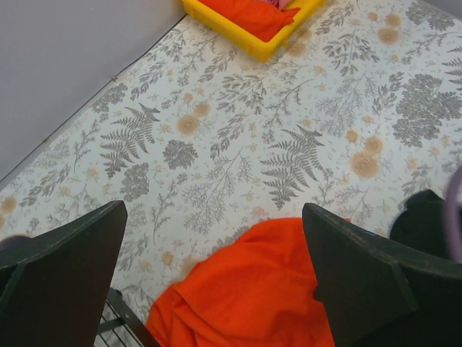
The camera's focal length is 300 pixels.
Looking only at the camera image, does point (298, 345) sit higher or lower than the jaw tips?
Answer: lower
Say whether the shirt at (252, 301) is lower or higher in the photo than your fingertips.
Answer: lower
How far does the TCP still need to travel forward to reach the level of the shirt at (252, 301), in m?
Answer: 0.047
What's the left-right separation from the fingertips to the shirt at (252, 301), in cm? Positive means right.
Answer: 5.1
